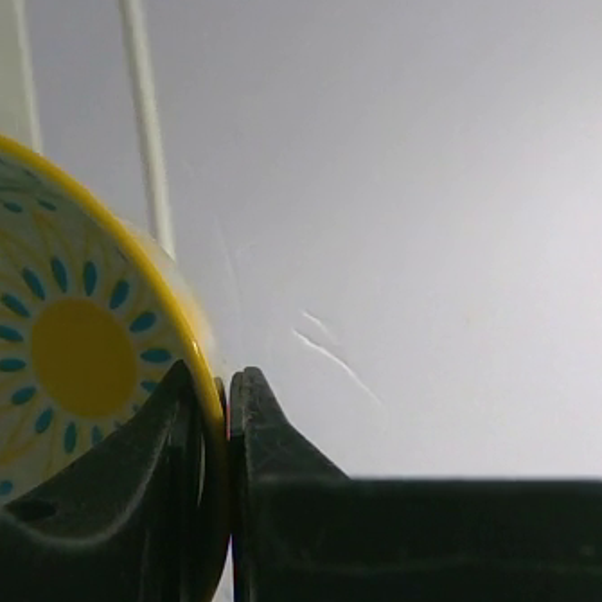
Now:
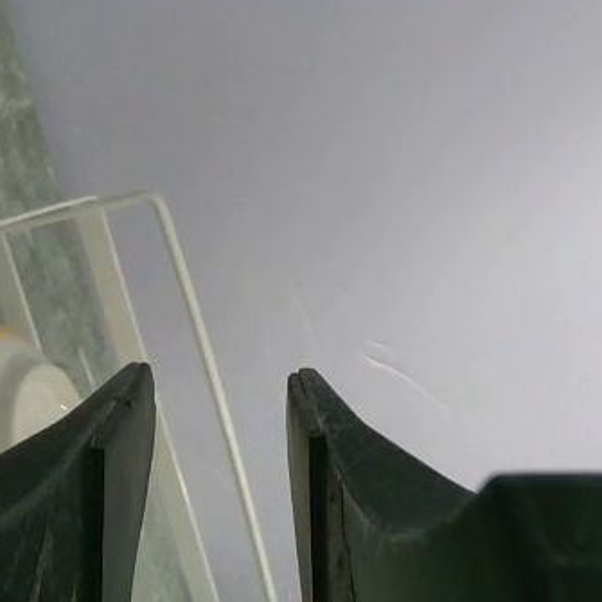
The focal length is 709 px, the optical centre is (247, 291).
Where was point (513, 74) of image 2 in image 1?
[530, 5]
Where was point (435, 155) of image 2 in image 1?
[424, 89]
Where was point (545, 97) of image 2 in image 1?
[562, 41]
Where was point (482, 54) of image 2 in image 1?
out of view
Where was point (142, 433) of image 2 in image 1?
on the gripper
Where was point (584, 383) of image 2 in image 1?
[545, 392]
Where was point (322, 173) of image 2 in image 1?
[282, 88]
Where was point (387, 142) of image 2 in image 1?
[368, 63]
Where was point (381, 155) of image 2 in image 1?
[359, 78]
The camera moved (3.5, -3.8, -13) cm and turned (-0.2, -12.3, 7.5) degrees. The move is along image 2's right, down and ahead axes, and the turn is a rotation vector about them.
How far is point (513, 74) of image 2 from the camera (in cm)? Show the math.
Match in image 1: (530, 5)
Lens distortion: small
Corrected for the turn = (530, 5) rotated by (0.2, 12.3, -7.5) degrees = (679, -80)
Parallax in x = 679 − 513 = 166 px
Pixels from centre = 679 − 247 = 432 px
Depth = (focal length × move right − pixels from centre × move ahead) ÷ parallax = (709 × 3.5 − 432 × (-13)) ÷ 166 = (2481.5 − (-5616)) ÷ 166 = 8097.5 ÷ 166 = 48.8 cm
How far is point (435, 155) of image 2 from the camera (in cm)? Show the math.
Match in image 1: (424, 89)
Lens distortion: small
Corrected for the turn = (424, 89) rotated by (0.2, 12.3, -7.5) degrees = (566, 37)
Parallax in x = 566 − 435 = 131 px
Pixels from centre = 566 − 247 = 319 px
Depth = (focal length × move right − pixels from centre × move ahead) ÷ parallax = (709 × 3.5 − 319 × (-13)) ÷ 131 = (2481.5 − (-4147)) ÷ 131 = 6628.5 ÷ 131 = 50.6 cm
